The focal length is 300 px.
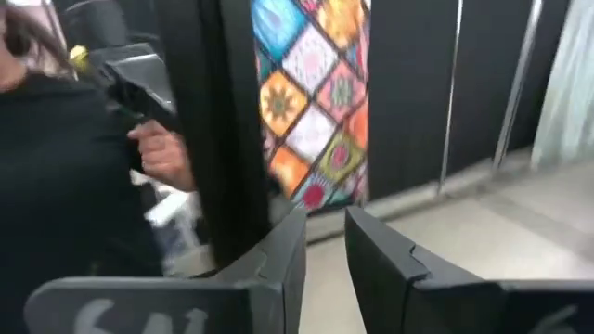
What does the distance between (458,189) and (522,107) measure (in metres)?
0.845

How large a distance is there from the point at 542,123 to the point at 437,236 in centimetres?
143.8

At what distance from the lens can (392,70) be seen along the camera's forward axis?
6.467 feet

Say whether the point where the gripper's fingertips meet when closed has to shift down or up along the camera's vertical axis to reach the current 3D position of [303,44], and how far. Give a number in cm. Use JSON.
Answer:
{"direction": "up", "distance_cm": 72.8}

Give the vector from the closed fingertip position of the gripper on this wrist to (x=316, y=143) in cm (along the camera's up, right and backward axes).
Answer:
(19.2, 10.1, -184.8)

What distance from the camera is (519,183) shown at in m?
2.752

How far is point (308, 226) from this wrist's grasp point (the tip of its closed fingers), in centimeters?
229.2

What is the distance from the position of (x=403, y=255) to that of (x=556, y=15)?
303.6 centimetres

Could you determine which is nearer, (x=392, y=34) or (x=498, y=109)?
(x=392, y=34)

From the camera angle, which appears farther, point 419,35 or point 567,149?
point 567,149

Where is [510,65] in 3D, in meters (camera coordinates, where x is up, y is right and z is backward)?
(0.792, 1.606, -2.250)

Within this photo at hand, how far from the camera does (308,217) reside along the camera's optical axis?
229.5cm

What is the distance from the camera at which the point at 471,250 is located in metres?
2.003

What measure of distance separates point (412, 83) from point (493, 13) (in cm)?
74.1

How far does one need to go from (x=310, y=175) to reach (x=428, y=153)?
102.8 centimetres

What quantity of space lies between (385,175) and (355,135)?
510 mm

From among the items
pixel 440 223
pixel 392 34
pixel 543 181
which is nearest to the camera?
pixel 392 34

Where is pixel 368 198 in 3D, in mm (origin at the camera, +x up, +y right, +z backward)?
(-222, 553, -2373)

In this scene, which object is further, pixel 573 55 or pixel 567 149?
pixel 567 149

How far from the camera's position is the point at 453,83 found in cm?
217.0

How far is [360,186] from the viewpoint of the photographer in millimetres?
2196

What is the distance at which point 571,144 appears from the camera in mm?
2747

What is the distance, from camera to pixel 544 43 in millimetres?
2245

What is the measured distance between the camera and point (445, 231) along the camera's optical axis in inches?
86.53

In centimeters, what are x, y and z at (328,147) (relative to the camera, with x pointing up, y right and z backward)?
(14.6, 19.4, -200.1)

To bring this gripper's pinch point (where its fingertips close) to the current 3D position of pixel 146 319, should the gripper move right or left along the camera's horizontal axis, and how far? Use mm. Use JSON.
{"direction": "left", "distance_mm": 29}

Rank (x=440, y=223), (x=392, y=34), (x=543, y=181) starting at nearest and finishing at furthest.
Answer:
(x=392, y=34) → (x=440, y=223) → (x=543, y=181)
